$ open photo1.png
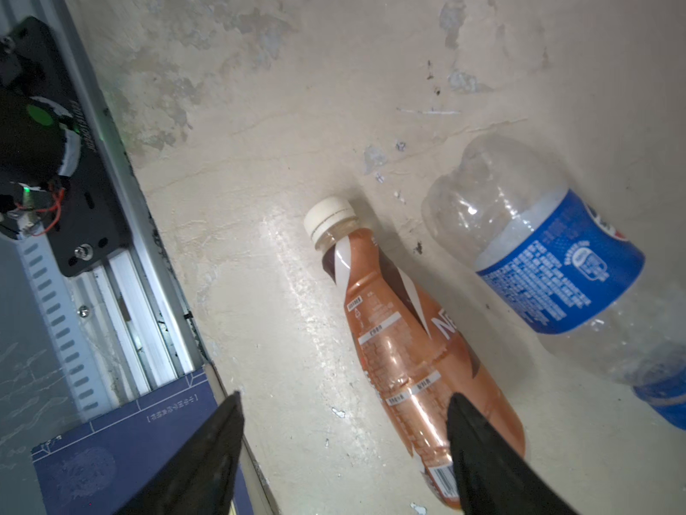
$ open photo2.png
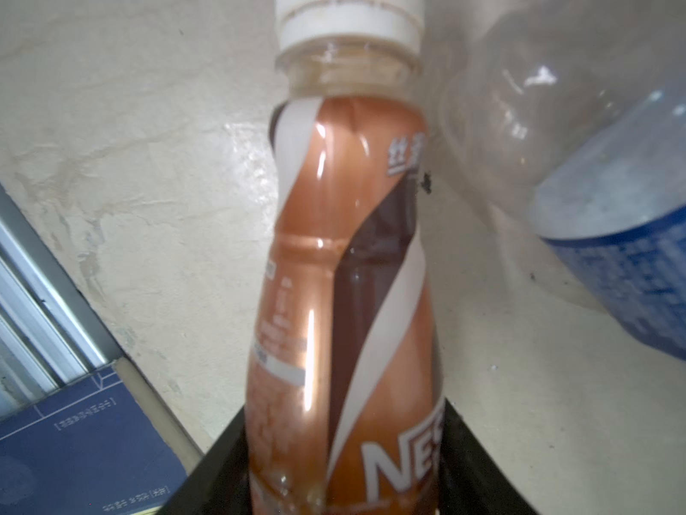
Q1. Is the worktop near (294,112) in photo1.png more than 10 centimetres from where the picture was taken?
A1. Yep.

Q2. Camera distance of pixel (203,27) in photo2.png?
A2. Approximately 10.5 centimetres.

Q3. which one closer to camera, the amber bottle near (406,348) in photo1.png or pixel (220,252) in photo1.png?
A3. The amber bottle near (406,348) in photo1.png.

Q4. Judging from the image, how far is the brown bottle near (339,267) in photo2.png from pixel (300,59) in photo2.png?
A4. Approximately 4.4 centimetres.

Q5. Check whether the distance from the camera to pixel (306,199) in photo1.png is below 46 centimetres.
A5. Yep.

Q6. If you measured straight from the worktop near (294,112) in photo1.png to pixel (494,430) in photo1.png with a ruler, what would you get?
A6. Approximately 20.2 centimetres.

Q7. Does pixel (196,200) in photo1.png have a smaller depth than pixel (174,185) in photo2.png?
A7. Nope.

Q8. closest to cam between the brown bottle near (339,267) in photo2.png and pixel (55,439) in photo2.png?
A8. The brown bottle near (339,267) in photo2.png.

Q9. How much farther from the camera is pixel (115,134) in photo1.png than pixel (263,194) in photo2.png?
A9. 12.2 centimetres.

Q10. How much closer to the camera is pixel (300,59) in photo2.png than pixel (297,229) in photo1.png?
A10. 14.5 centimetres.

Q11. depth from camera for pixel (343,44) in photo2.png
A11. Approximately 6.0 centimetres.

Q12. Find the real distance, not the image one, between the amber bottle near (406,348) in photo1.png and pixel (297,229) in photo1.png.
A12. Approximately 11.0 centimetres.

